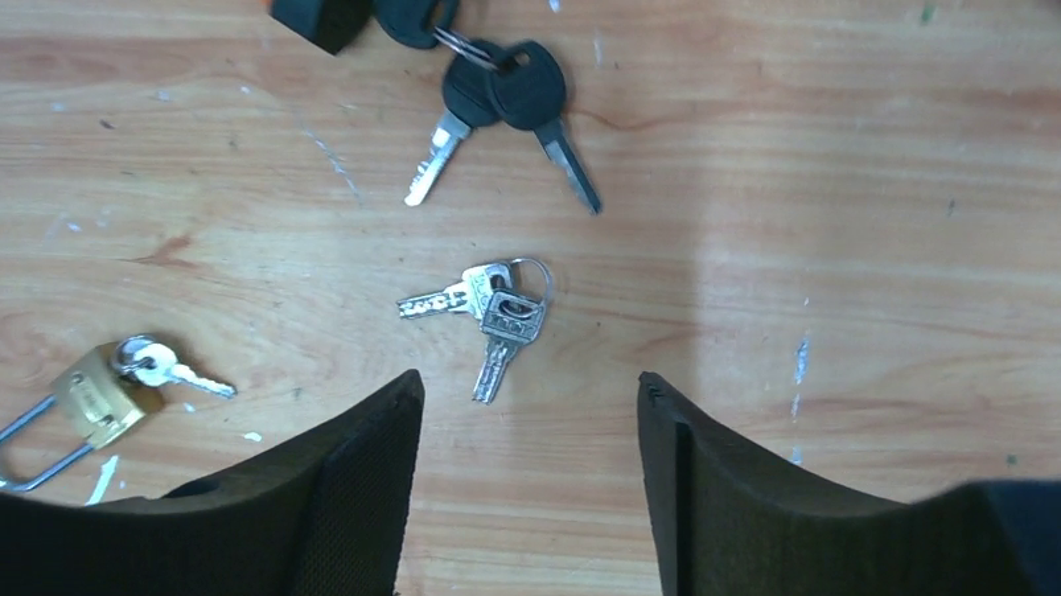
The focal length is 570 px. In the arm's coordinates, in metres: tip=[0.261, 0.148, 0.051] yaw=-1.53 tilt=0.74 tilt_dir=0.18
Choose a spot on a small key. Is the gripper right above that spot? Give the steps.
Small key: at (512, 324)
Where the gripper would land: (551, 357)
Offset right in the picture ≈ -0.013 m
Offset up in the picture ≈ 0.012 m
Picture right, in the arm's axes = (cos(yaw), sin(yaw)) = (cos(-1.53), sin(-1.53)) = (0.041, -0.999)
Picture up, in the arm's axes = (-sin(yaw), cos(yaw)) = (0.999, 0.041)
Move = offset right × picture right + offset up × picture up = -0.013 × (0.041, -0.999) + 0.012 × (0.999, 0.041) = (0.011, 0.013) m
Target = tip + move = (0.261, 0.148) + (0.011, 0.013) = (0.272, 0.161) m
Length of the move = √(0.011² + 0.013²) = 0.017 m
Lined up (within 0.02 m)? 0.017 < 0.02, so yes
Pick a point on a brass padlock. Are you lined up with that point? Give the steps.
Brass padlock: at (106, 402)
Where the gripper would land: (551, 357)
Offset right in the picture ≈ -0.155 m
Offset up in the picture ≈ -0.018 m
Picture right, in the arm's axes = (cos(yaw), sin(yaw)) = (cos(-1.53), sin(-1.53)) = (0.041, -0.999)
Picture up, in the arm's axes = (-sin(yaw), cos(yaw)) = (0.999, 0.041)
Move = offset right × picture right + offset up × picture up = -0.155 × (0.041, -0.999) + (-0.018) × (0.999, 0.041) = (-0.024, 0.154) m
Target = tip + move = (0.261, 0.148) + (-0.024, 0.154) = (0.237, 0.302) m
Length of the move = √((-0.024)² + 0.154²) = 0.156 m
Lined up (within 0.02 m)? 0.156 ≥ 0.02, so no
